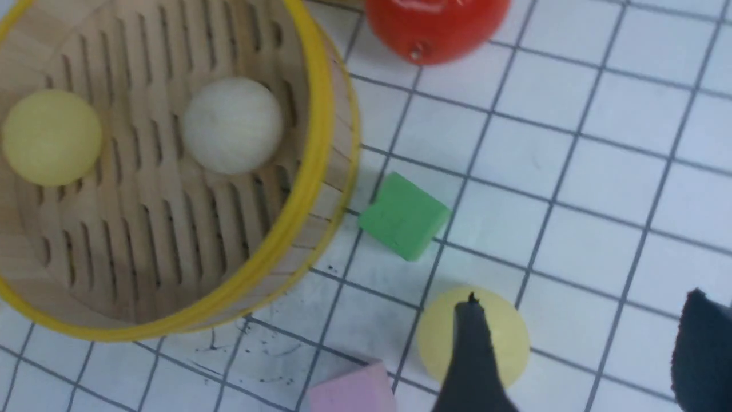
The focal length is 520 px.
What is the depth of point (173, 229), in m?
0.304
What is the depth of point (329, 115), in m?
0.254
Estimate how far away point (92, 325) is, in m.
0.268
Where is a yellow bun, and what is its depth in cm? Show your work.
Location: (52, 127)
Edges: (52, 90), (52, 185)
Span in the image = 185 − 90 = 95 px
Physical span ≈ 5.4 cm
Distance = focal length × physical span ÷ span in the image = 520 × 5.4 ÷ 95 = 29.6 cm
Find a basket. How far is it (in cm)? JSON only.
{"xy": [151, 250], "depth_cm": 30.5}
